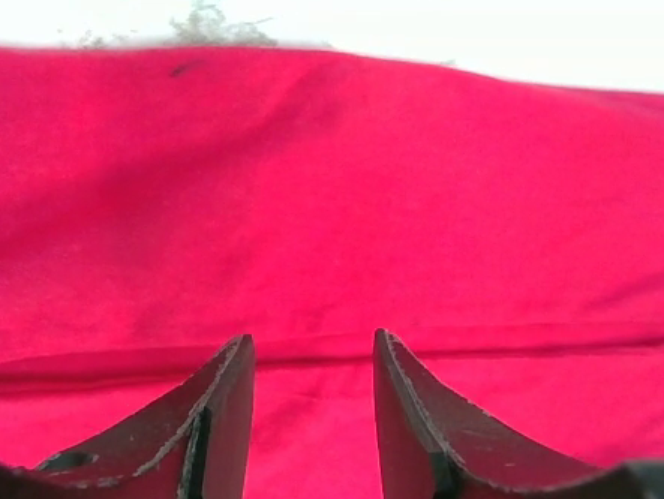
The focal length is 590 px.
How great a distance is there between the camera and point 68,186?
182 mm

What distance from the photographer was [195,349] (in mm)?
206

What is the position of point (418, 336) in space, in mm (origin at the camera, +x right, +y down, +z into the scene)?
(36, 36, 242)

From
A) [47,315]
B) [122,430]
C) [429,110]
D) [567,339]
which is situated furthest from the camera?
[567,339]

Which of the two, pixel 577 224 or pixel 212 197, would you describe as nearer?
pixel 212 197

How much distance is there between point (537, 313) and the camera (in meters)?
0.264

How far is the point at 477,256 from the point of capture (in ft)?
0.808

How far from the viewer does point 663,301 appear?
29.2 cm

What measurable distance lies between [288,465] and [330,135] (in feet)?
0.418

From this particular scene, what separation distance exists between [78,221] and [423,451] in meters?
0.145

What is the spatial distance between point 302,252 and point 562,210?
12.1cm

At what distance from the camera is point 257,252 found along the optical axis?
20.9 centimetres

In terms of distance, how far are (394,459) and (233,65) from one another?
0.141 m

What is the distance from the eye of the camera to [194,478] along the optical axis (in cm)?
7.6

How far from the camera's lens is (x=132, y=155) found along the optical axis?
0.617 feet

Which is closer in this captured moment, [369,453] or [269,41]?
[269,41]

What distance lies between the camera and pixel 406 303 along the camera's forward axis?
23.7 centimetres

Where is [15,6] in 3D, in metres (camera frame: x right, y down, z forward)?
(-0.093, -0.072, 0.173)

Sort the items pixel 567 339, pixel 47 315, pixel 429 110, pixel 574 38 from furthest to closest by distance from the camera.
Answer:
1. pixel 567 339
2. pixel 574 38
3. pixel 429 110
4. pixel 47 315

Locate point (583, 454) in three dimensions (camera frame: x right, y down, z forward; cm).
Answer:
(12.7, 10.4, 29.3)

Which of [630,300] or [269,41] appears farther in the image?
[630,300]

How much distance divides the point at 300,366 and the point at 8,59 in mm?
140

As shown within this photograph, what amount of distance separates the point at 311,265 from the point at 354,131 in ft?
0.170
